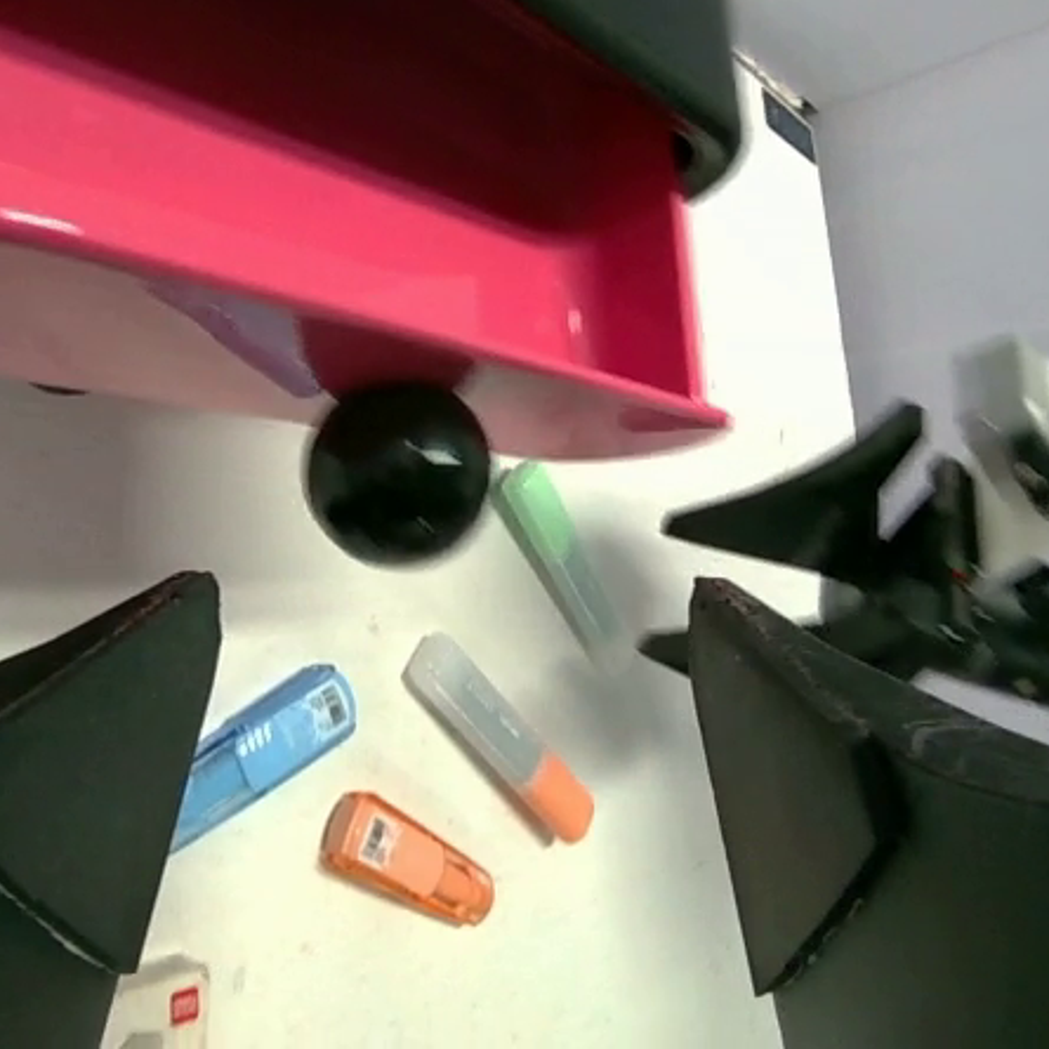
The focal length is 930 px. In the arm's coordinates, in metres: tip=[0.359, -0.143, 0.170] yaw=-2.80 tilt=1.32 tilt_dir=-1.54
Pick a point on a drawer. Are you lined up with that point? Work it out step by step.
Drawer: pixel (218, 177)
Going straight down, the gripper lands at: (13, 659)
Error right in the picture ≈ -0.036 m (as if seen from straight overhead; perspective puts the point's pixel right of the landing spot)
Error up in the picture ≈ 0.069 m
Picture right, in the arm's axes = (cos(yaw), sin(yaw)) = (cos(-2.80), sin(-2.80)) = (-0.942, -0.335)
Picture up, in the arm's axes = (-sin(yaw), cos(yaw)) = (0.335, -0.942)
Move = error right · picture right + error up · picture up = -0.036 · (-0.942, -0.335) + 0.069 · (0.335, -0.942) = (0.057, -0.053) m
Target = tip + move = (0.359, -0.143) + (0.057, -0.053) = (0.416, -0.196) m
Distance to move = √(0.057² + (-0.053)²) = 0.078 m
Lined up (within 0.02 m)? 0.078 ≥ 0.02, so no
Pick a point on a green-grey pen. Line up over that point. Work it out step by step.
Green-grey pen: pixel (559, 550)
Going straight down, the gripper lands at: (13, 659)
Error right in the picture ≈ 0.222 m
Error up in the picture ≈ 0.067 m
Picture right, in the arm's axes = (cos(yaw), sin(yaw)) = (cos(-2.80), sin(-2.80)) = (-0.942, -0.335)
Picture up, in the arm's axes = (-sin(yaw), cos(yaw)) = (0.335, -0.942)
Move = error right · picture right + error up · picture up = 0.222 · (-0.942, -0.335) + 0.067 · (0.335, -0.942) = (-0.187, -0.137) m
Target = tip + move = (0.359, -0.143) + (-0.187, -0.137) = (0.172, -0.280) m
Distance to move = √((-0.187)² + (-0.137)²) = 0.232 m
Lined up to begin with (within 0.02 m)? 0.232 ≥ 0.02, so no
